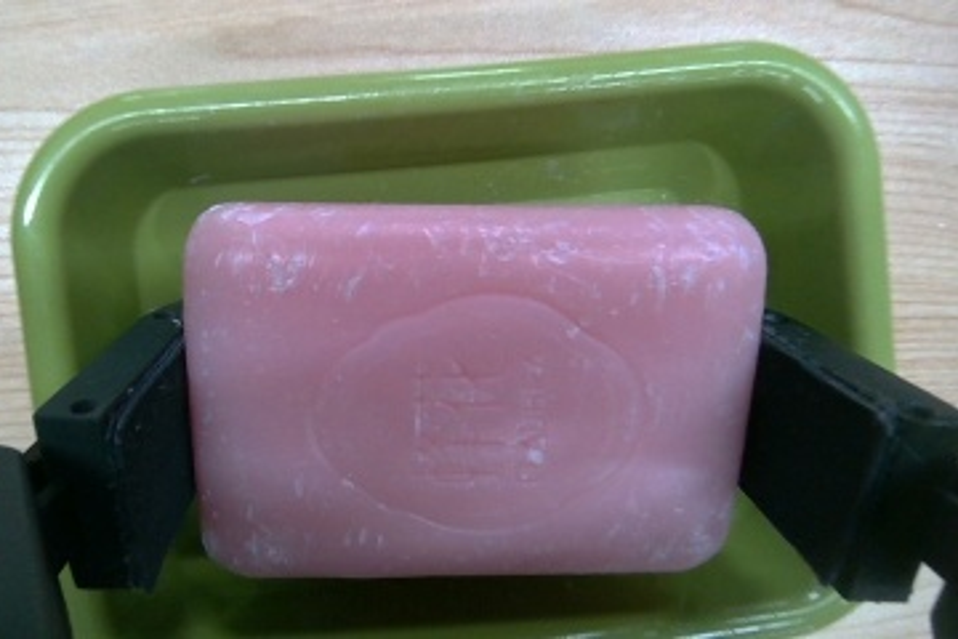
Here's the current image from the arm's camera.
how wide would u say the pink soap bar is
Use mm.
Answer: Approximately 48 mm.
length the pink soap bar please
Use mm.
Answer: Probably 73 mm.
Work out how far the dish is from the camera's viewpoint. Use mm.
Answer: Looks like 96 mm.
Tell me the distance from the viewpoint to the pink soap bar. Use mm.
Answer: Somewhere near 73 mm.
